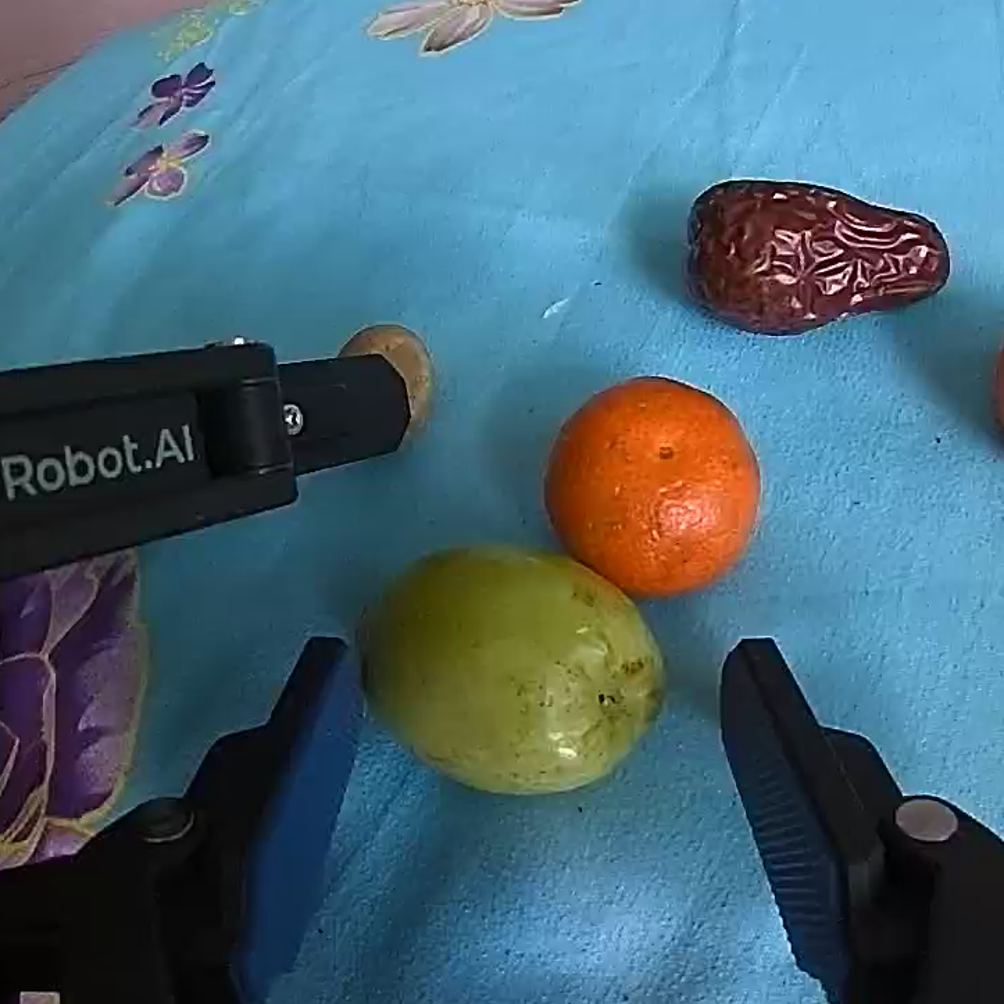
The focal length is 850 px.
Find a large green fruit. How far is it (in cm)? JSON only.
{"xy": [510, 665], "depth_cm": 11.0}
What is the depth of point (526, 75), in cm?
25.7
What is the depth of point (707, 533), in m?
0.13
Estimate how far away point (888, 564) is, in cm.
13.4
